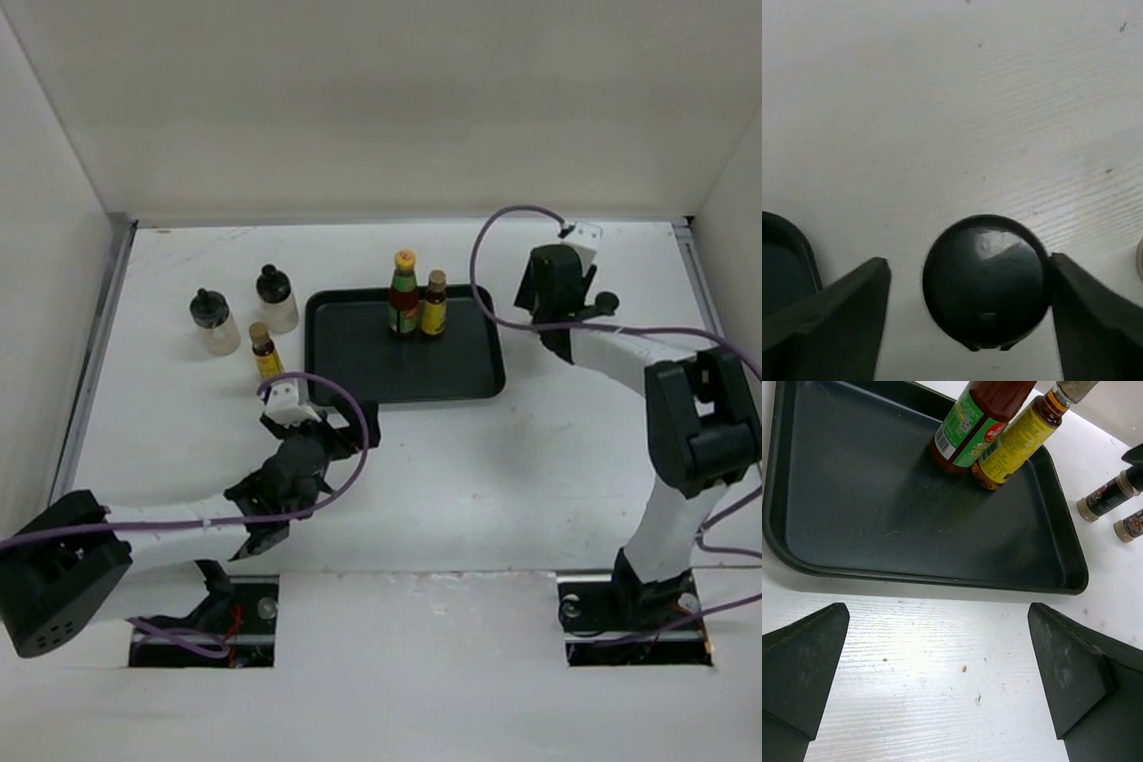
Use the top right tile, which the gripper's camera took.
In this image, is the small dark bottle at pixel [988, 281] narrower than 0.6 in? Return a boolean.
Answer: False
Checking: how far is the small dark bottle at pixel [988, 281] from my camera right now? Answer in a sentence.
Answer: The small dark bottle at pixel [988, 281] has a depth from the camera of 5.2 in.
